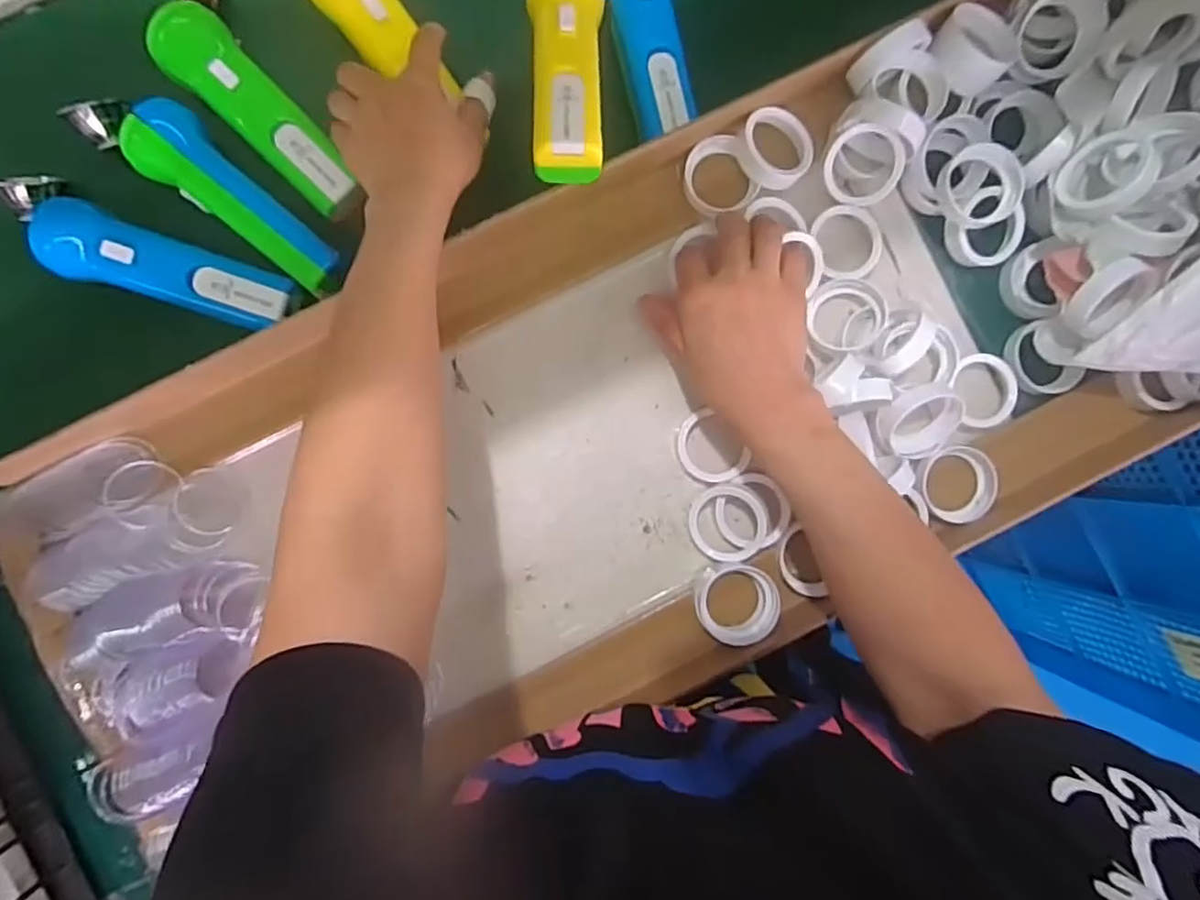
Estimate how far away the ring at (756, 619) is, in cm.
43.1
